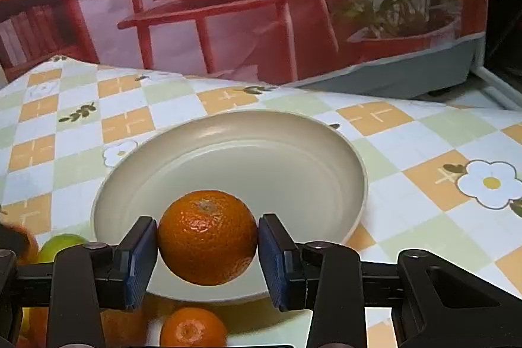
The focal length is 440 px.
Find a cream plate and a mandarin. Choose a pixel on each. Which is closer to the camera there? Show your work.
Cream plate: pixel (288, 166), depth ≈ 34.1 cm
Mandarin: pixel (206, 230), depth ≈ 13.0 cm
Comparison: 13.0 < 34.1
Answer: mandarin
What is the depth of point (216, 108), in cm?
45.4
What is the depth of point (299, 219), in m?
0.293
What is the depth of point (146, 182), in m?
0.356
